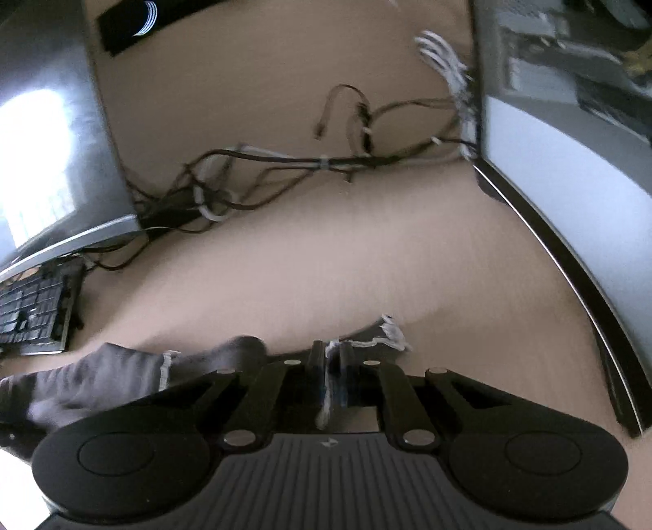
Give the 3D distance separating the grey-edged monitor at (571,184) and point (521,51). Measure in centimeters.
11.3 cm

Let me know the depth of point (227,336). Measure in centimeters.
25.1 cm

